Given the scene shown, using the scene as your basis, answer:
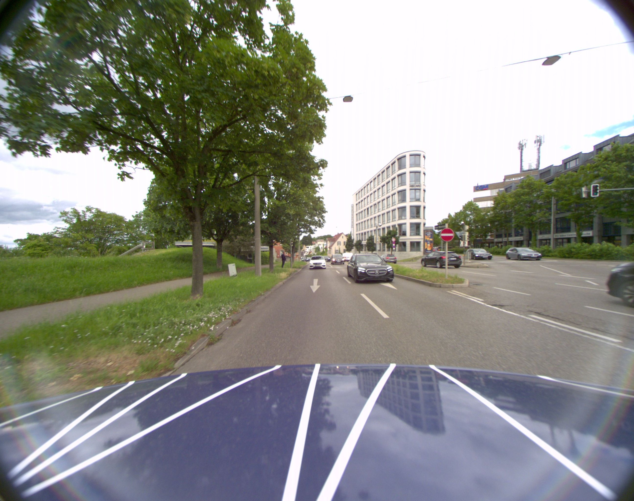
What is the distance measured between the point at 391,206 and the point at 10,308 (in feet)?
168

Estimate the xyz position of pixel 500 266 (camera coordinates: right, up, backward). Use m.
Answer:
(16.18, -1.22, -19.80)

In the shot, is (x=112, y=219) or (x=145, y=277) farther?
(x=112, y=219)

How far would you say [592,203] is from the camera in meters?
29.8

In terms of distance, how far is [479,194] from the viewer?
231 feet

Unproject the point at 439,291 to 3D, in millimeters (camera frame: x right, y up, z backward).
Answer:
(4728, -1510, -8700)

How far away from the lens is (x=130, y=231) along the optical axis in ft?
168

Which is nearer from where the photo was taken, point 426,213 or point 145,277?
point 145,277

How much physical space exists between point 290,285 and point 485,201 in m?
80.7

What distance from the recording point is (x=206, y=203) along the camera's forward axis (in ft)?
21.4

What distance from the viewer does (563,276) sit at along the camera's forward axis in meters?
12.8

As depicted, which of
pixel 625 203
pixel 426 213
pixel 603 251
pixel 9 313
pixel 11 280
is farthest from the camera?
pixel 426 213

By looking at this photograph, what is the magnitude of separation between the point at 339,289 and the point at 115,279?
10208mm

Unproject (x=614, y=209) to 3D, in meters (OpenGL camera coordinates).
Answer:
(35.34, 5.19, -26.59)

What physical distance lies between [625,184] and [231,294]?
134 feet

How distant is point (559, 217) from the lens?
39741 millimetres

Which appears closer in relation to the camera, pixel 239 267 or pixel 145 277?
pixel 145 277

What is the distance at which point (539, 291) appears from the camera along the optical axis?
8.40m

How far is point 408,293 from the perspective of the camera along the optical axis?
8.69 meters

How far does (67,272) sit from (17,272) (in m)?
1.37

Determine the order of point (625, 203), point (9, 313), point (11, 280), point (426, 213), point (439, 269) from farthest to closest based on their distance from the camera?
point (426, 213), point (625, 203), point (439, 269), point (11, 280), point (9, 313)

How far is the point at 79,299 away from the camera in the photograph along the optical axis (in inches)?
303

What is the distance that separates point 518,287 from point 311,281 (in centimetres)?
981
